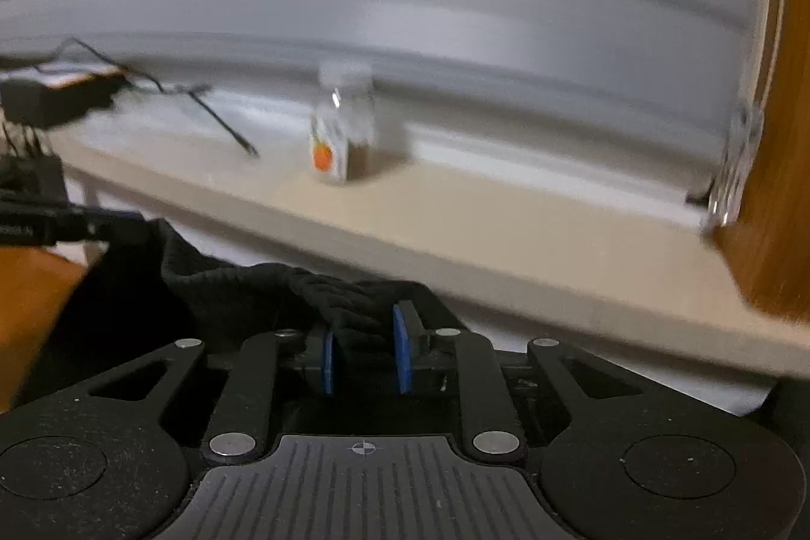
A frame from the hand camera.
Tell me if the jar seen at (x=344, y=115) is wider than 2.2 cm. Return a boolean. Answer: true
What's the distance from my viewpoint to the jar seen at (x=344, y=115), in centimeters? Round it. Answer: The z-distance from the camera to the jar seen at (x=344, y=115) is 33 cm.
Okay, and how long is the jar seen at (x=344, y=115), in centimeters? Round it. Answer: The true length of the jar seen at (x=344, y=115), not its pixel size, is 9 cm.
